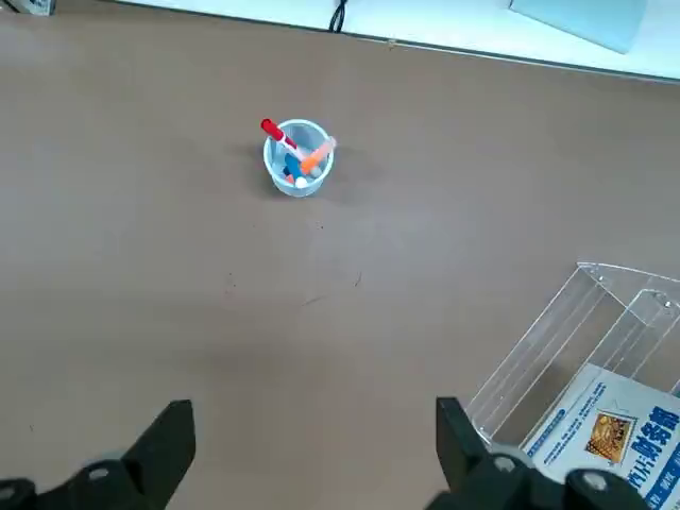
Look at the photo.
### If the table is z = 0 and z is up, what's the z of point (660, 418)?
0.203 meters

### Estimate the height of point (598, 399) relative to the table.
0.131 meters

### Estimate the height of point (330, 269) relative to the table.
0.000 meters

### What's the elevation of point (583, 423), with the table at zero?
0.132 meters

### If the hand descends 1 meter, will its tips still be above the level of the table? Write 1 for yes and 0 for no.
0

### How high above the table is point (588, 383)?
0.105 meters

